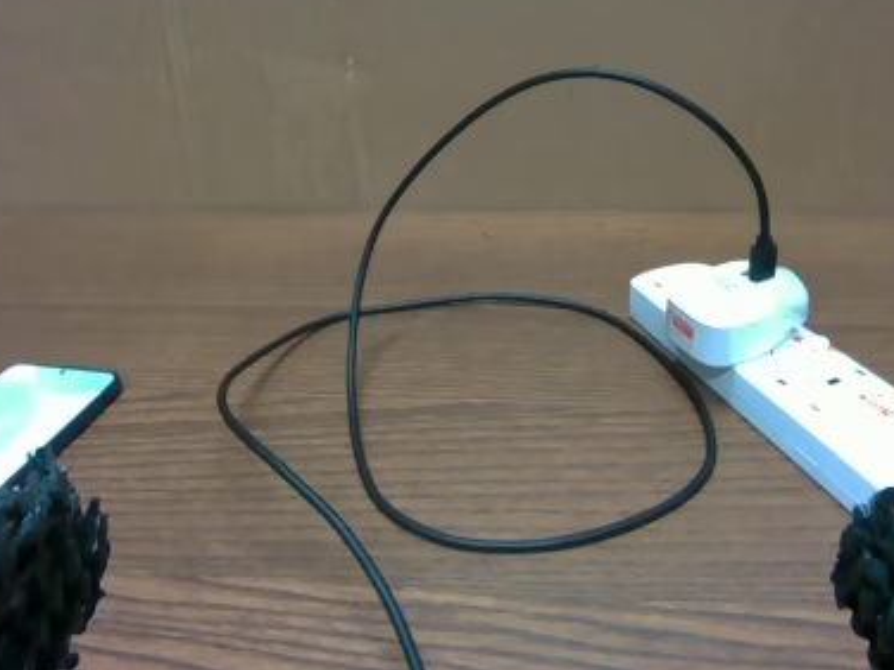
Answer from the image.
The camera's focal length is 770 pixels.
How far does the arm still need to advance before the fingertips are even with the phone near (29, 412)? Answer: 25.5 cm
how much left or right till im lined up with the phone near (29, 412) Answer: Left by 24.3 cm
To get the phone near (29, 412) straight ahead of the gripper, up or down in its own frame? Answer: Down
